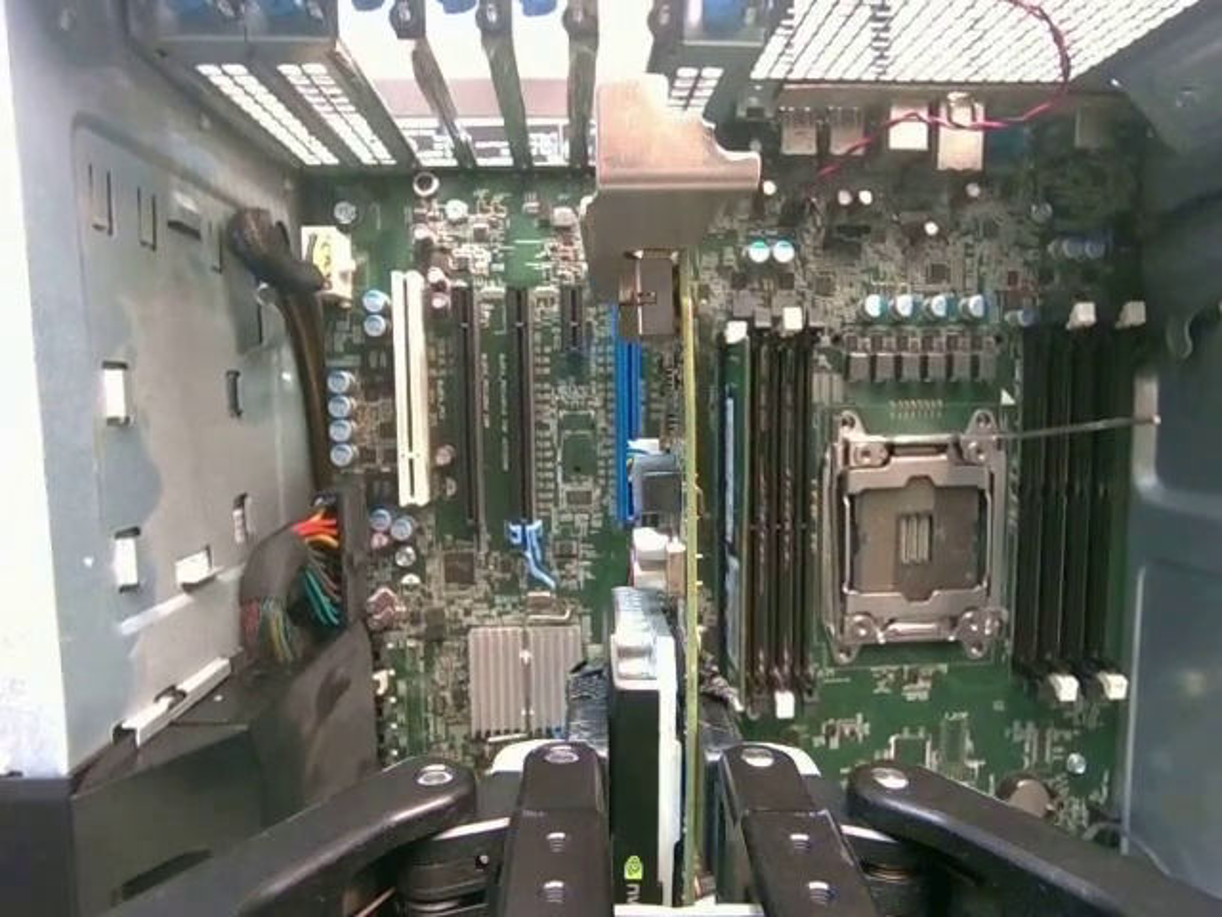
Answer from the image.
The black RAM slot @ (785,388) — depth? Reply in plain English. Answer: Looks like 292 millimetres.
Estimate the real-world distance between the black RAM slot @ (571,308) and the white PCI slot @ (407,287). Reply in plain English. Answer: Roughly 61 millimetres in a straight line.
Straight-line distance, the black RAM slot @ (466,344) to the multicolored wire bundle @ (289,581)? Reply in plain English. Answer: Best guess: 106 millimetres.
